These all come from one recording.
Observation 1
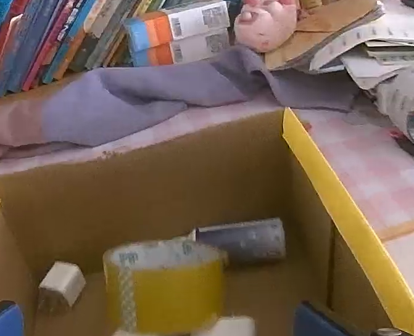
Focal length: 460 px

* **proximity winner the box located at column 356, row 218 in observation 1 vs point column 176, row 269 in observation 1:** the box located at column 356, row 218 in observation 1
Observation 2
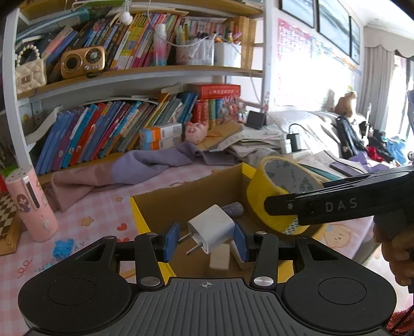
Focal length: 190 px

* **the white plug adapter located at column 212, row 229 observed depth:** 134 mm
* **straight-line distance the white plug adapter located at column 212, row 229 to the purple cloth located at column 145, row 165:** 490 mm
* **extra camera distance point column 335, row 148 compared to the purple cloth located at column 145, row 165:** 804 mm
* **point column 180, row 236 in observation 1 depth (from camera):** 384 mm
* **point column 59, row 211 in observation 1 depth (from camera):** 351 mm
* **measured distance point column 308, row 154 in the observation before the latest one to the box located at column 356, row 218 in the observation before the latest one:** 78 mm
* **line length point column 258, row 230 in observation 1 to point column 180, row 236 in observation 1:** 67 mm
